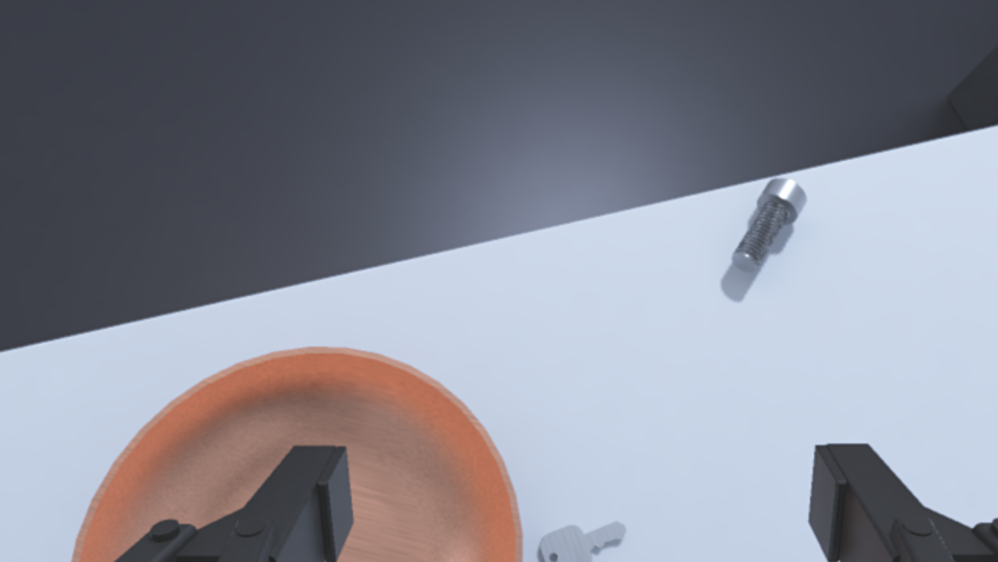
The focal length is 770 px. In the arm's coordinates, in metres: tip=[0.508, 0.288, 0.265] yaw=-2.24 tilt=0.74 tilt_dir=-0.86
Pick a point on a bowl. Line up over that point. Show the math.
Bowl: at (337, 396)
Going straight down, the gripper lands at: (504, 548)
Offset right in the picture ≈ -0.078 m
Offset up in the picture ≈ 0.066 m
Picture right, in the arm's axes = (cos(yaw), sin(yaw)) = (cos(-2.24), sin(-2.24)) = (-0.620, -0.784)
Picture up, in the arm's axes = (-sin(yaw), cos(yaw)) = (0.784, -0.620)
Move = offset right × picture right + offset up × picture up = -0.078 × (-0.620, -0.784) + 0.066 × (0.784, -0.620) = (0.100, 0.020) m
Goal = tip + move = (0.508, 0.288) + (0.100, 0.020) = (0.608, 0.308) m
Distance to move = √(0.100² + 0.020²) = 0.102 m
Lined up before the move (within 0.02 m)? 0.102 ≥ 0.02, so no
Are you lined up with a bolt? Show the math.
Bolt: at (769, 221)
Going straight down, the gripper lands at: (504, 548)
Offset right in the picture ≈ 0.144 m
Offset up in the picture ≈ 0.174 m
Picture right, in the arm's axes = (cos(yaw), sin(yaw)) = (cos(-2.24), sin(-2.24)) = (-0.620, -0.784)
Picture up, in the arm's axes = (-sin(yaw), cos(yaw)) = (0.784, -0.620)
Move = offset right × picture right + offset up × picture up = 0.144 × (-0.620, -0.784) + 0.174 × (0.784, -0.620) = (0.047, -0.221) m
Goal = tip + move = (0.508, 0.288) + (0.047, -0.221) = (0.555, 0.067) m
Distance to move = √(0.047² + (-0.221)²) = 0.226 m
Lined up (within 0.02 m)? 0.226 ≥ 0.02, so no
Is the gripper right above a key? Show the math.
Key: at (576, 547)
Going straight down, the gripper lands at: (504, 548)
Offset right in the picture ≈ 0.036 m
Offset up in the picture ≈ 0.003 m
Picture right, in the arm's axes = (cos(yaw), sin(yaw)) = (cos(-2.24), sin(-2.24)) = (-0.620, -0.784)
Picture up, in the arm's axes = (-sin(yaw), cos(yaw)) = (0.784, -0.620)
Move = offset right × picture right + offset up × picture up = 0.036 × (-0.620, -0.784) + 0.003 × (0.784, -0.620) = (-0.020, -0.030) m
Goal = tip + move = (0.508, 0.288) + (-0.020, -0.030) = (0.488, 0.258) m
Distance to move = √((-0.020)² + (-0.030)²) = 0.036 m
Lined up (within 0.02 m)? 0.036 ≥ 0.02, so no
